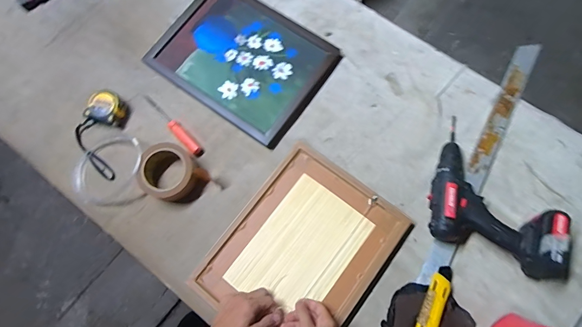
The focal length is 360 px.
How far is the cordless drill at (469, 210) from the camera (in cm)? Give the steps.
Edge pixels: (430, 184), (571, 242)
Actual size across the line of sight: about 26.5 cm
Size in the image = sqrt((571 - 430)^2 + (242 - 184)^2) = 152 px
Depth = focal length * actual size / size in the image = 360 * 26.5 / 152 = 62.8 cm
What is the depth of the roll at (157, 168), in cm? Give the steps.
Edge pixels: (137, 182), (206, 182)
Actual size across the line of sight: about 13.0 cm
Size in the image = 206 - 137 = 69 px
Depth = focal length * actual size / size in the image = 360 * 13.0 / 69 = 67.8 cm
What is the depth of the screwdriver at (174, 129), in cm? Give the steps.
Edge pixels: (145, 95), (201, 155)
Actual size across the line of sight: about 16.6 cm
Size in the image = sqrt((201 - 145)^2 + (155 - 95)^2) = 82 px
Depth = focal length * actual size / size in the image = 360 * 16.6 / 82 = 72.9 cm
